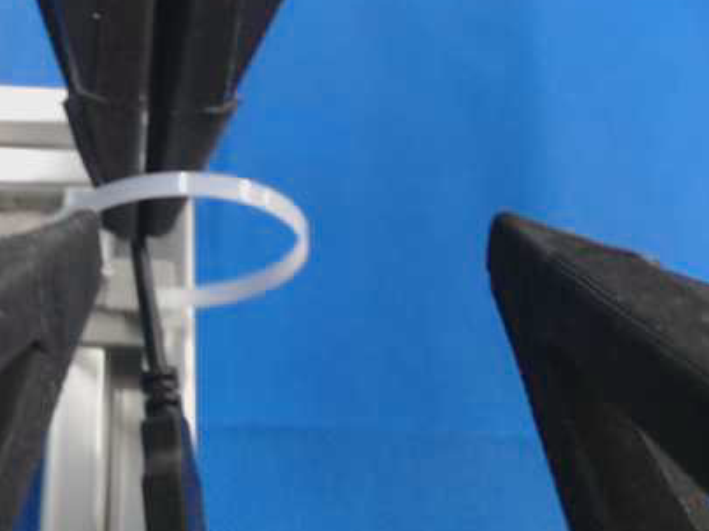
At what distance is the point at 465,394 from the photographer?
0.271 metres

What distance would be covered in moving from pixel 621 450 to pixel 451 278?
16.3 cm

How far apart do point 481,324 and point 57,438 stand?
0.112m

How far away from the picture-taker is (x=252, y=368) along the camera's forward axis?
0.862 ft

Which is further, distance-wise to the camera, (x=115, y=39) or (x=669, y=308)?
(x=115, y=39)

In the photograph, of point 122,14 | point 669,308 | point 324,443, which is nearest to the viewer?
point 669,308

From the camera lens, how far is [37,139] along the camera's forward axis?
25.4cm

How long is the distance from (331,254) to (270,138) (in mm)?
38

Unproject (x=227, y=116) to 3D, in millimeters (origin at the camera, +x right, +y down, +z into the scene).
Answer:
(-23, -27, 205)

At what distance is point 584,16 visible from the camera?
0.348m

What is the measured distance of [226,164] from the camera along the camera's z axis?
291 mm

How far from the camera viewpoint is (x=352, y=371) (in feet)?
0.878

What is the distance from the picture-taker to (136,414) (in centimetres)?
23.0

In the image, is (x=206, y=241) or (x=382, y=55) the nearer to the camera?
(x=206, y=241)

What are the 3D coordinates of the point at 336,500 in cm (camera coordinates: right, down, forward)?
(-0.4, 5.2, 25.1)

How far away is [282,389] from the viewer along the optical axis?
0.858 feet

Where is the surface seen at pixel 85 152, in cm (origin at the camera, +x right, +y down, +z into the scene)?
(-5.0, -2.1, 20.5)

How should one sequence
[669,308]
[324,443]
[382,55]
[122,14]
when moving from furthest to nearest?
[382,55] → [324,443] → [122,14] → [669,308]

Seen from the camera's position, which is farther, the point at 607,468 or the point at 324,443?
the point at 324,443

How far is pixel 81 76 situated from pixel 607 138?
0.180 m

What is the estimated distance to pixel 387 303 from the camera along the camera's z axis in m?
0.280

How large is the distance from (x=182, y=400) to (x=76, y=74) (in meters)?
0.062

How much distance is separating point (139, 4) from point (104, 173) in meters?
0.036
